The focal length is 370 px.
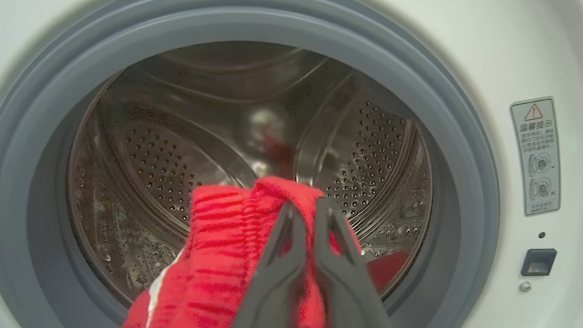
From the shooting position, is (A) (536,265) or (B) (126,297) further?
(B) (126,297)

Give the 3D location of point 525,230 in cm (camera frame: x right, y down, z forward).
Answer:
(16.2, 4.6, 24.0)

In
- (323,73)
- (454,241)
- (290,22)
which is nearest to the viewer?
(290,22)

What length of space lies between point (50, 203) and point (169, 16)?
159 mm

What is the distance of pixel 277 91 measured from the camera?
0.545 m

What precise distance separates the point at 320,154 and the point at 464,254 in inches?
14.03

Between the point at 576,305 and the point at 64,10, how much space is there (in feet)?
1.232

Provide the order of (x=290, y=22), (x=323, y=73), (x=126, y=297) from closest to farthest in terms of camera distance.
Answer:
(x=290, y=22) < (x=126, y=297) < (x=323, y=73)

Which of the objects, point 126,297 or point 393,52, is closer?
point 393,52

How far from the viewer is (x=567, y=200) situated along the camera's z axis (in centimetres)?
23.2

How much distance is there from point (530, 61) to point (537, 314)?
0.651 ft

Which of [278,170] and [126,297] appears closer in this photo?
[126,297]

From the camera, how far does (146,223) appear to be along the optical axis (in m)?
0.610

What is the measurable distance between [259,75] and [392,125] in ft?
0.705

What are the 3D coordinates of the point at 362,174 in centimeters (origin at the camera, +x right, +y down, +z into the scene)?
(11.8, 1.9, 59.7)

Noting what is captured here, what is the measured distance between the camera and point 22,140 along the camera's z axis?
0.201 meters

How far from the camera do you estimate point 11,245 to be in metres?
0.225

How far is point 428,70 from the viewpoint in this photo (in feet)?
0.642

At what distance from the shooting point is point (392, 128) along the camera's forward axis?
56.0 centimetres

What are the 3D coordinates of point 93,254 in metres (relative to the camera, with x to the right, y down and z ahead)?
(-0.176, 0.081, 0.328)

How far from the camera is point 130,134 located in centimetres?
58.8

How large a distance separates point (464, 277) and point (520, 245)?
0.045 metres

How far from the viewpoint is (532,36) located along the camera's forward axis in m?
0.192
